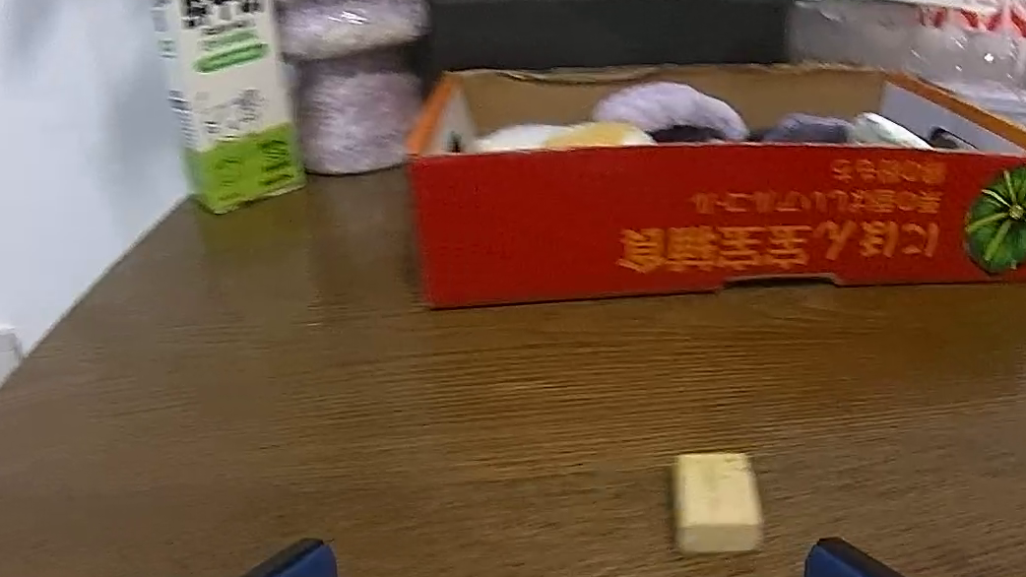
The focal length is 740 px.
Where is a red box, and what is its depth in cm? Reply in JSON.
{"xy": [731, 229], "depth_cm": 31.2}
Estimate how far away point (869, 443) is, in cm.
23.4
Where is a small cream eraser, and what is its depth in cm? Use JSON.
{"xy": [715, 503], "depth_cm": 19.7}
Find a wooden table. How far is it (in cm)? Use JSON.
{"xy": [378, 416], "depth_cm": 25.9}
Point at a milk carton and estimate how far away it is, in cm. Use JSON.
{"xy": [224, 53], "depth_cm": 42.7}
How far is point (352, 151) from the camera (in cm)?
51.3
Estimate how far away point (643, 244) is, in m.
0.313
